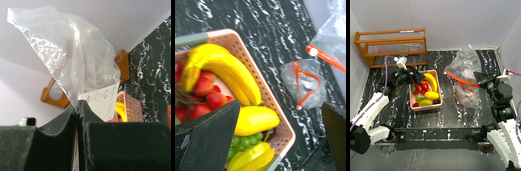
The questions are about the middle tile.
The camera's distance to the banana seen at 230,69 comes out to 11.6 in.
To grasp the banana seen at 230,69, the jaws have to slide left.
